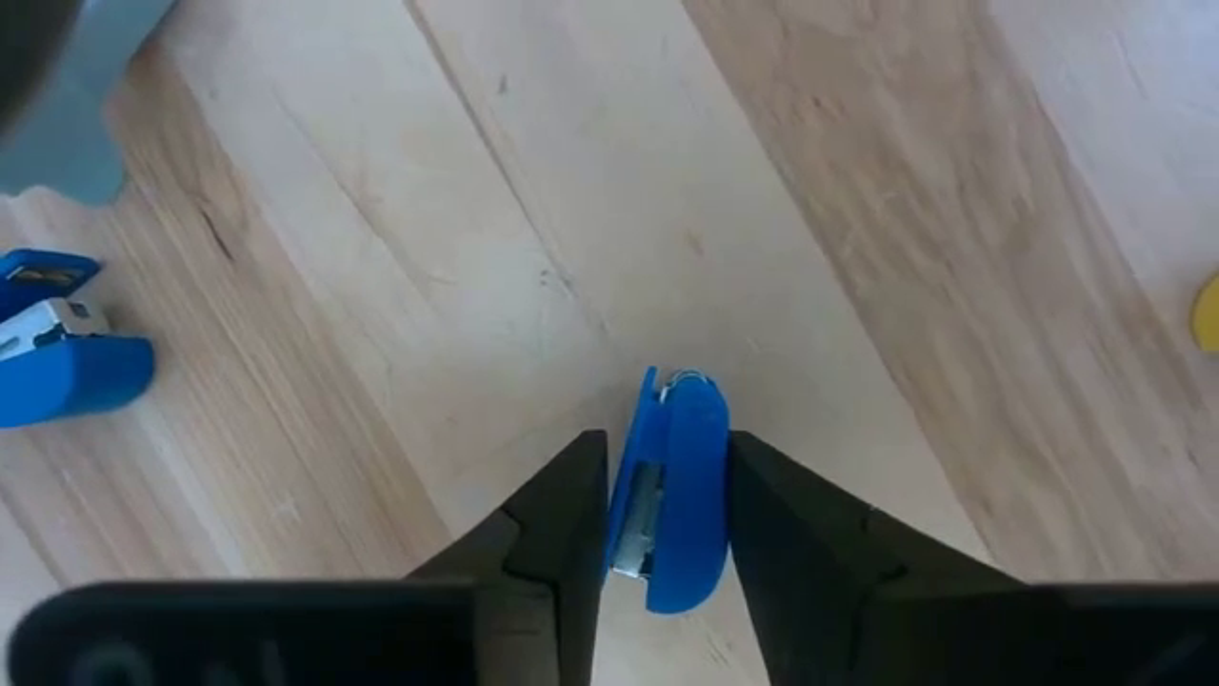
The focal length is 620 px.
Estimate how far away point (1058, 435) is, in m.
0.113
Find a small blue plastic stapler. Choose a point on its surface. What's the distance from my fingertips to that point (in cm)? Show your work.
Where the fingertips would meet: pixel (670, 457), depth ≈ 11.0 cm
Small blue plastic stapler: pixel (667, 484), depth ≈ 9.6 cm
Forward = object depth − fingertip depth = 9.6 − 11.0 = -1.4 cm
Right of the fingertips ≈ -0.2 cm
Down from the fingertips ≈ 0.2 cm
Straight-line distance = √(forward² + right² + down²) = √((-1.4)² + (-0.2)² + 0.2²) = 1.4 cm
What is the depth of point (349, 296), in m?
0.117
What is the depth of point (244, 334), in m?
0.118
